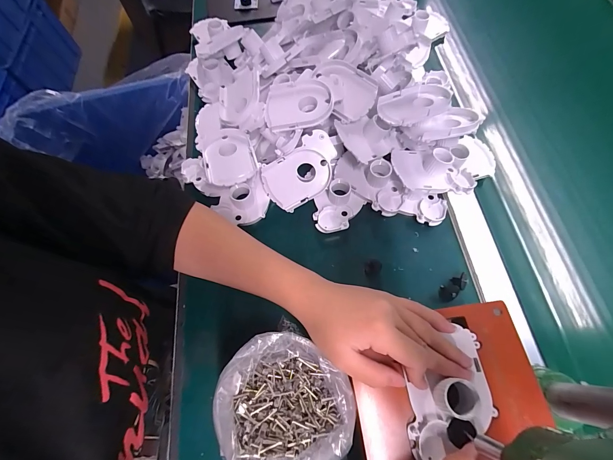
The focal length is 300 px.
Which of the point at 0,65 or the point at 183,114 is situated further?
the point at 0,65

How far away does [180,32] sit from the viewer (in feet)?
3.31

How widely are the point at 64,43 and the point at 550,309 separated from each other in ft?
6.39

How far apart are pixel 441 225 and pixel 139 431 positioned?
0.37m

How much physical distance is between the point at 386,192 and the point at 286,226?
13.5 centimetres

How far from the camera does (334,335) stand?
24.0 cm

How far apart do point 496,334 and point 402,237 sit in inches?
5.85

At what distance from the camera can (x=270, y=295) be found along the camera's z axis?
0.945 feet

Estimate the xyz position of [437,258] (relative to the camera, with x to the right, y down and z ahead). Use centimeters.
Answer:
(16.0, 3.5, 36.1)

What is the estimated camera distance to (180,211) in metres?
0.32

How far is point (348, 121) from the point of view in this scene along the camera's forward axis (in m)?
0.37

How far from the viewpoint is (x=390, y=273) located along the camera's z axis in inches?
14.07

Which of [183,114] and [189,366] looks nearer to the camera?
[189,366]

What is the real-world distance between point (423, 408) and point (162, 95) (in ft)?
2.54

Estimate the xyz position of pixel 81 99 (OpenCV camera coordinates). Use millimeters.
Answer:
(-503, -291, 659)

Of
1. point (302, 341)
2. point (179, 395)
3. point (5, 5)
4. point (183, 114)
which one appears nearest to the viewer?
point (302, 341)

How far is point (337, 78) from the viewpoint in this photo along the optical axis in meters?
0.37

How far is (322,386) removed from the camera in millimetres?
251

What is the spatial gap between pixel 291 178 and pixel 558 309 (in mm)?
368

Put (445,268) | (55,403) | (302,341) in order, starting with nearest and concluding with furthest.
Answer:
1. (55,403)
2. (302,341)
3. (445,268)

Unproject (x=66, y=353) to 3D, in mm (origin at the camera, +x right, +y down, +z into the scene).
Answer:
(-154, 79, 190)

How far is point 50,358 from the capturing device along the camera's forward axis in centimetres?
18.3

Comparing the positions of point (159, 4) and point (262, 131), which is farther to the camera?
point (159, 4)
